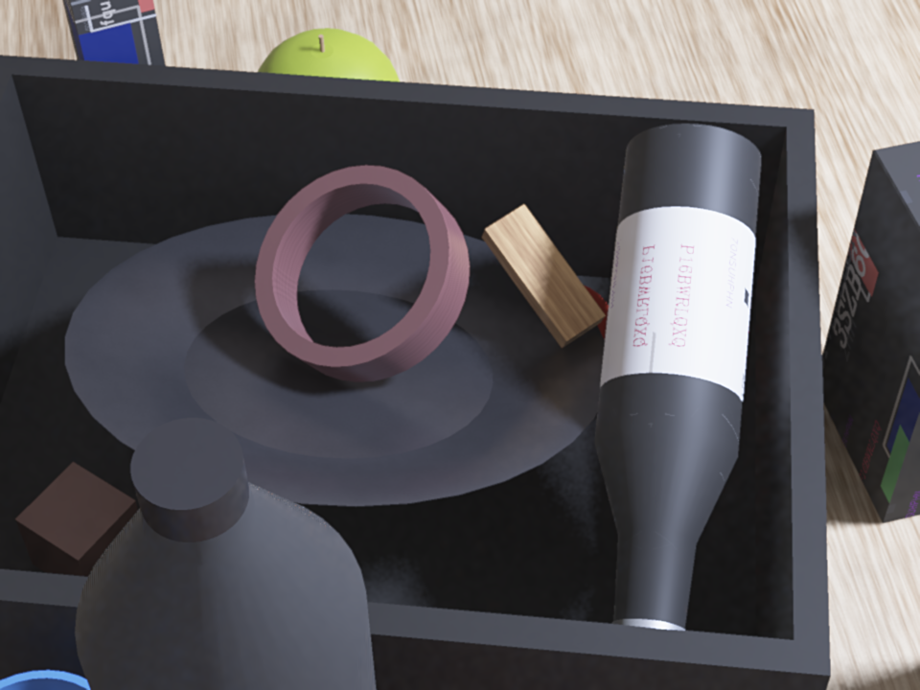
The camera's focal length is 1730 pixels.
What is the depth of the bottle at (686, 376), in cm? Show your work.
Physical size ≈ 5.9 cm
Edge pixels: (601, 369), (743, 382)
Apparent size = √((743 − 601)² + (382 − 369)²) = 143 px
Distance = focal length × physical size / apparent size = 1730 × 5.9 / 143 = 71.4 cm
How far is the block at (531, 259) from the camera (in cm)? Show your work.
Physical size ≈ 6.5 cm
Edge pixels: (501, 218), (584, 332)
Apparent size = √((584 − 501)² + (332 − 218)²) = 141 px
Distance = focal length × physical size / apparent size = 1730 × 6.5 / 141 = 79.8 cm
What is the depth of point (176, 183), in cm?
88.8
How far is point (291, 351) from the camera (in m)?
0.75
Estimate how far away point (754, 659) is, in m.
0.64
